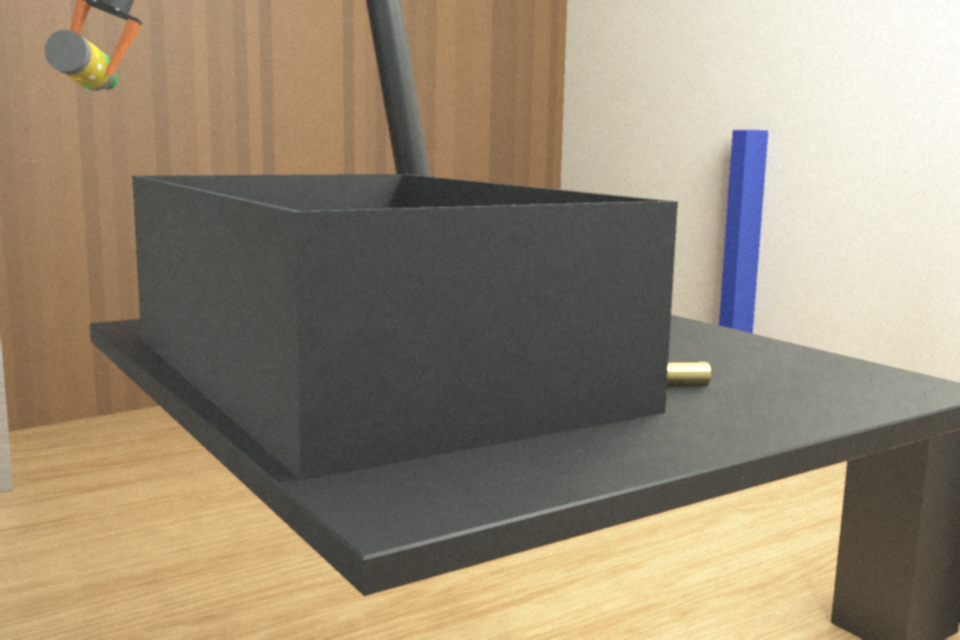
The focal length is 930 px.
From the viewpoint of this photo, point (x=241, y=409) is 89 centimetres away.
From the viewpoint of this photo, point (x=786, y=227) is 376 centimetres away.
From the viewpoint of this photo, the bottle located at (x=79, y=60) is 124 centimetres away.
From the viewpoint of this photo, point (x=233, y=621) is 201 centimetres away.
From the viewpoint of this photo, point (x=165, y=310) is 112 centimetres away.
